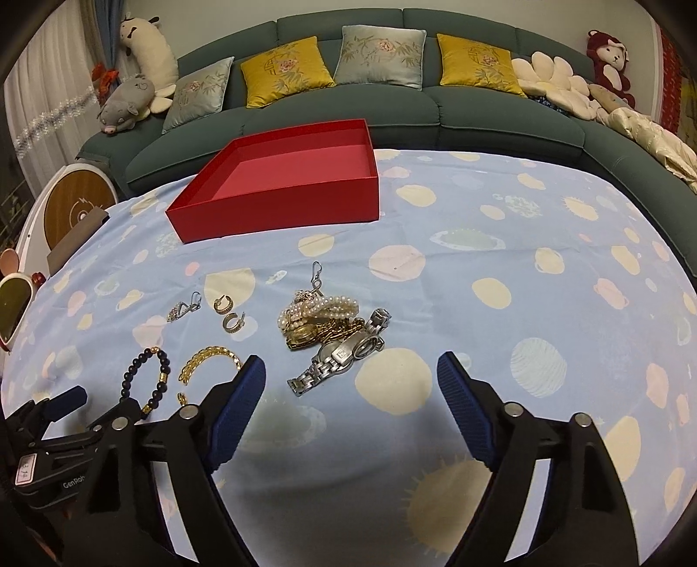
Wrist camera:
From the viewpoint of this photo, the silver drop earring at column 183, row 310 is 0.21 m away.
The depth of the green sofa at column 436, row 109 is 0.76 m.
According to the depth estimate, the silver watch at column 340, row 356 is 0.17 m from the camera.
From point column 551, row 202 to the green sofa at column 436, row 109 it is 0.69 m.
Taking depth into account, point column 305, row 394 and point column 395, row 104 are 0.93 m apart.
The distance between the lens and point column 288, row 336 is 0.18 m.
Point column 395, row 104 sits 0.77 m from the camera.
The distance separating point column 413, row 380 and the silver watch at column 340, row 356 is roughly 0.05 m.
